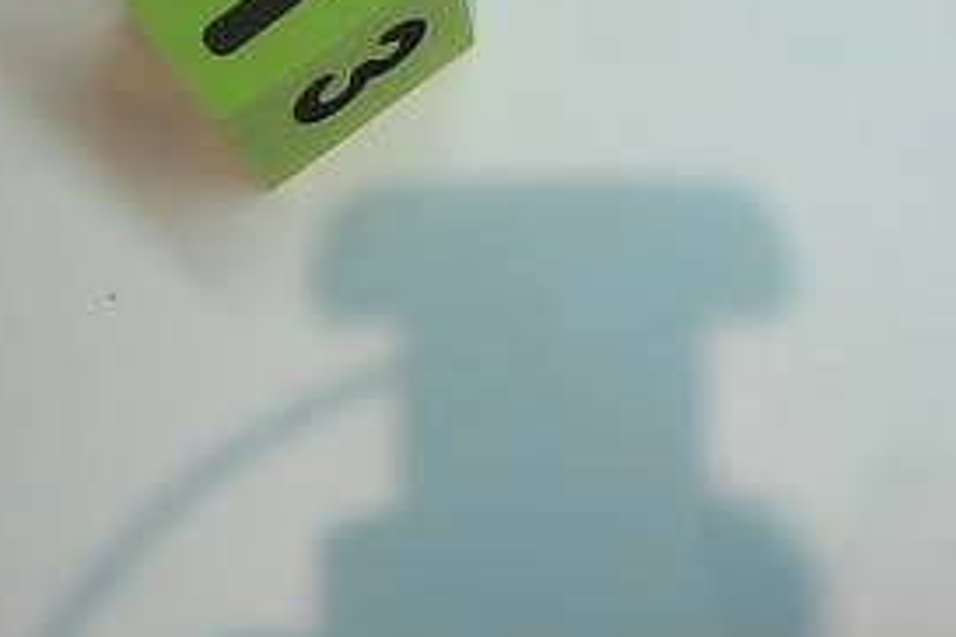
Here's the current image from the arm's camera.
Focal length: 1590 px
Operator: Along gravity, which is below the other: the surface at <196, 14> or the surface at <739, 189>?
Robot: the surface at <739, 189>
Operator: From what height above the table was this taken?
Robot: approximately 30.7 cm
